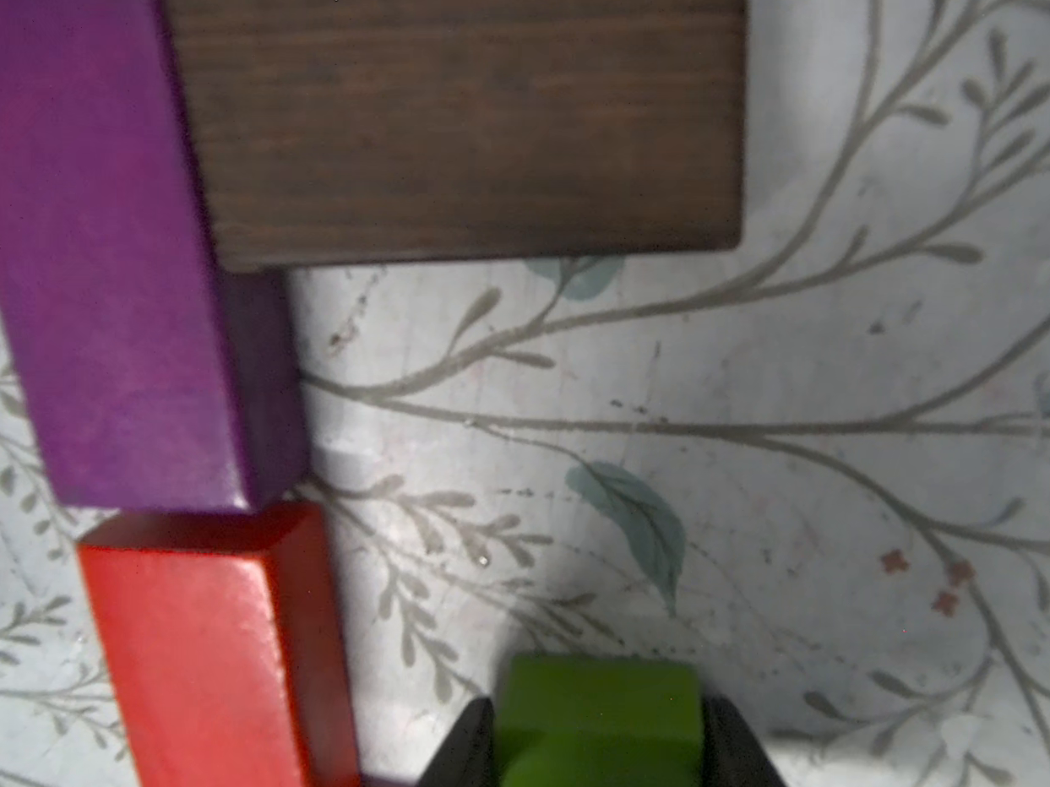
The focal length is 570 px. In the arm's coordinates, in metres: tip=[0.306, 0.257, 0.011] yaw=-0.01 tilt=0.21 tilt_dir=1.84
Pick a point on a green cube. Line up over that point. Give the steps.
Green cube: at (599, 724)
Where the gripper would land: (609, 730)
Error right in the image ≈ -0.001 m
Error up in the image ≈ 0.010 m
Image right, in the arm's axes = (cos(yaw), sin(yaw)) = (cos(-0.01), sin(-0.01)) = (1.000, -0.010)
Image up, in the arm's axes = (-sin(yaw), cos(yaw)) = (0.010, 1.000)
Move = error right × image right + error up × image up = -0.001 × (1.000, -0.010) + 0.010 × (0.010, 1.000) = (-0.001, 0.010) m
Goal = tip + move = (0.306, 0.257) + (-0.001, 0.010) = (0.305, 0.267) m
Length of the move = √((-0.001)² + 0.010²) = 0.010 m
Lined up to begin with (within 0.02 m)? 0.010 < 0.02, so yes
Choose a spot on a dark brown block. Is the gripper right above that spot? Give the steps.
Dark brown block: at (470, 94)
Where the gripper would land: (609, 730)
Error right in the image ≈ -0.014 m
Error up in the image ≈ 0.087 m
Image right, in the arm's axes = (cos(yaw), sin(yaw)) = (cos(-0.01), sin(-0.01)) = (1.000, -0.010)
Image up, in the arm's axes = (-sin(yaw), cos(yaw)) = (0.010, 1.000)
Move = error right × image right + error up × image up = -0.014 × (1.000, -0.010) + 0.087 × (0.010, 1.000) = (-0.013, 0.087) m
Goal = tip + move = (0.306, 0.257) + (-0.013, 0.087) = (0.293, 0.344) m
Length of the move = √((-0.013)² + 0.087²) = 0.088 m
Lined up (within 0.02 m)? 0.088 ≥ 0.02, so no
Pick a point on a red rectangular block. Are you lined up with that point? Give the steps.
Red rectangular block: at (210, 590)
Where the gripper would land: (609, 730)
Error right in the image ≈ -0.054 m
Error up in the image ≈ 0.029 m
Image right, in the arm's axes = (cos(yaw), sin(yaw)) = (cos(-0.01), sin(-0.01)) = (1.000, -0.010)
Image up, in the arm's axes = (-sin(yaw), cos(yaw)) = (0.010, 1.000)
Move = error right × image right + error up × image up = -0.054 × (1.000, -0.010) + 0.029 × (0.010, 1.000) = (-0.054, 0.030) m
Goal = tip + move = (0.306, 0.257) + (-0.054, 0.030) = (0.252, 0.287) m
Length of the move = √((-0.054)² + 0.030²) = 0.062 m
Lined up (within 0.02 m)? 0.062 ≥ 0.02, so no
